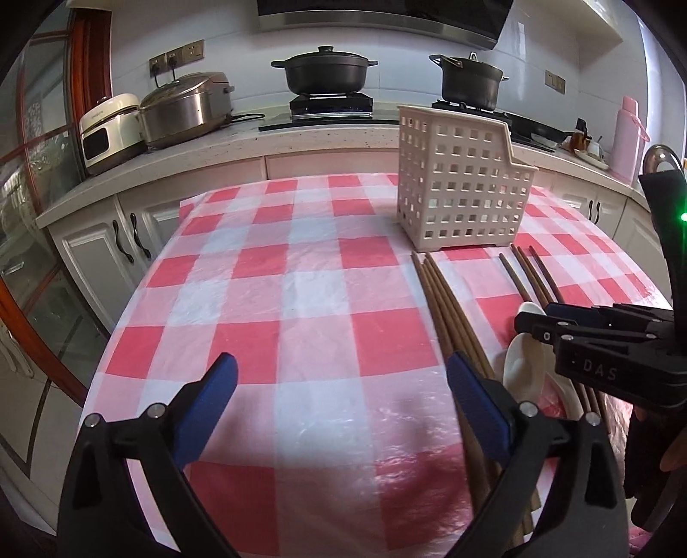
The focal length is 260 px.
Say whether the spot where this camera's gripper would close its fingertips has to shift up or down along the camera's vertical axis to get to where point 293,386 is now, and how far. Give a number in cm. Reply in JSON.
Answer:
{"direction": "down", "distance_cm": 3.4}

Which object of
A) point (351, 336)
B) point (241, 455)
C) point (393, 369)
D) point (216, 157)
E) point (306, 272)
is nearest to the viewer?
point (241, 455)

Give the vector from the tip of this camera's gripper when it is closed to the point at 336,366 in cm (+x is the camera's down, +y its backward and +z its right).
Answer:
(2.2, -4.5, -0.4)

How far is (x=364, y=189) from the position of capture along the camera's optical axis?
1.394ft

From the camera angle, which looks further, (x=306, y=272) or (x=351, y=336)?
(x=306, y=272)

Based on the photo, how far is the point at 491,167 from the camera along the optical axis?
0.215 metres

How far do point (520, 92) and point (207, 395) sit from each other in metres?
1.506

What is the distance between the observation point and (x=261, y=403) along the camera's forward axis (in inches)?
6.06

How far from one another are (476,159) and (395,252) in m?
0.130

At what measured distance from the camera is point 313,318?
8.27 inches

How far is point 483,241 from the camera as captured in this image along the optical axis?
0.902 feet

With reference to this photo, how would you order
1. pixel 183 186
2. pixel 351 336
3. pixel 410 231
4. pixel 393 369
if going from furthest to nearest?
pixel 183 186 → pixel 410 231 → pixel 351 336 → pixel 393 369

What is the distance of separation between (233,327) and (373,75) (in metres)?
1.045

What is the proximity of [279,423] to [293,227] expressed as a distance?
24.3cm

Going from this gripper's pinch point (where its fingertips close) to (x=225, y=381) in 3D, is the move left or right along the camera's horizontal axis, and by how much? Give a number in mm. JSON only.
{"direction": "left", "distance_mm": 51}

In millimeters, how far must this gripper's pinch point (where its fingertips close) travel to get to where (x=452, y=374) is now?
56

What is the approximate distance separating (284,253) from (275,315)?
0.296 ft

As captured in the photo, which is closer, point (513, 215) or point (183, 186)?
point (513, 215)

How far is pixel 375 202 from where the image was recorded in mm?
380

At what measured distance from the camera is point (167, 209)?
48.5 centimetres

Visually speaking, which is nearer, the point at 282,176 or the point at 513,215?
the point at 513,215

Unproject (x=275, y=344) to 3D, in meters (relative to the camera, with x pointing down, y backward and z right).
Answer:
(0.046, -0.191, -0.050)

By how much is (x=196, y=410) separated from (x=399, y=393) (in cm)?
12.3

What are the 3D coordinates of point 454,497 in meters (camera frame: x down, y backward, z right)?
(0.119, -0.101, 0.062)

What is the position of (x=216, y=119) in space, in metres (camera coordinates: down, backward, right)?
(-0.481, -0.609, -0.372)

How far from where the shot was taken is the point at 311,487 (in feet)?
0.370

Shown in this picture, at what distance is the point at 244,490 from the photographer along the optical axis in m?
0.108
